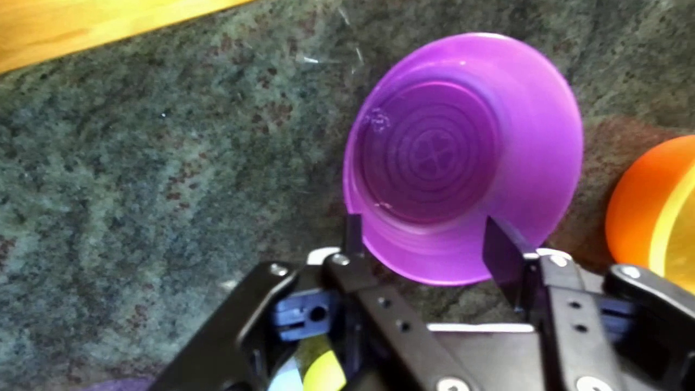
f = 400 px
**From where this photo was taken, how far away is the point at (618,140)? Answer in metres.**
Roughly 0.252 meters.

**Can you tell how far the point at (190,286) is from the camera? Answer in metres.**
Roughly 0.225 meters.

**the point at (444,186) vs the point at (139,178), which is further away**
The point at (444,186).

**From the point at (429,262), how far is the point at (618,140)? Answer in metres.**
Roughly 0.152 meters.

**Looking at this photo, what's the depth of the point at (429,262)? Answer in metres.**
Roughly 0.211 meters.

